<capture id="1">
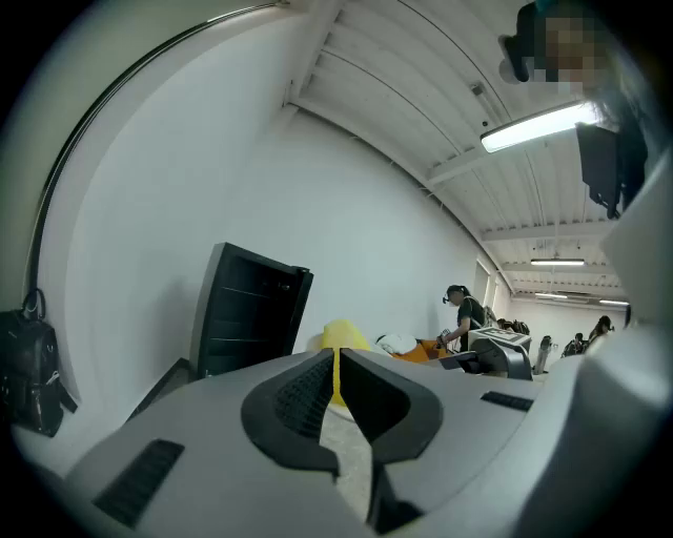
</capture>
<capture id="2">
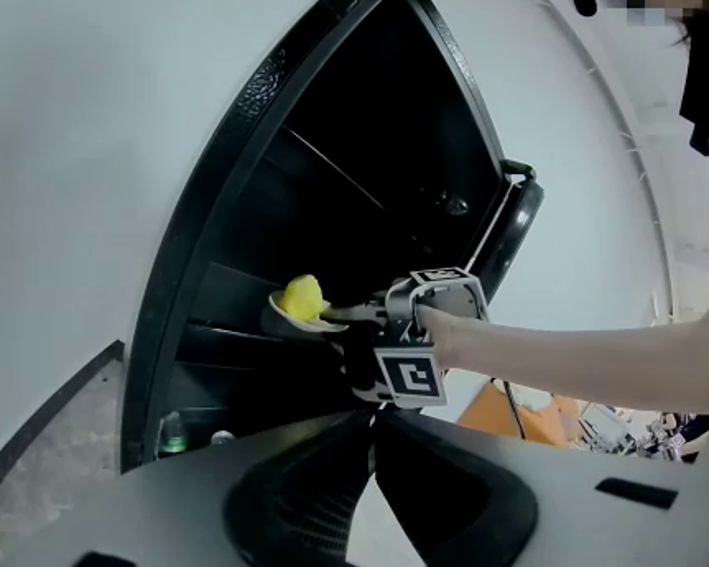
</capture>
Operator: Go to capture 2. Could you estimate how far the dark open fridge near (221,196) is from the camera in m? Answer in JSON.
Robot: {"answer_m": 0.15}
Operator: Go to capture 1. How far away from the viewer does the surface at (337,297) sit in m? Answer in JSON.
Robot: {"answer_m": 1.49}
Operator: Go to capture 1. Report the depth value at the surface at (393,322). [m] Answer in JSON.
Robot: {"answer_m": 1.79}
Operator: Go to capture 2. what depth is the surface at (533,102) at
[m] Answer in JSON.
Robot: {"answer_m": 0.93}
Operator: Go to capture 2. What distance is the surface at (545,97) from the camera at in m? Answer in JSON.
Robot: {"answer_m": 0.93}
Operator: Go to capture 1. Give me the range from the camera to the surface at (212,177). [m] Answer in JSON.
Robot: {"answer_m": 0.76}
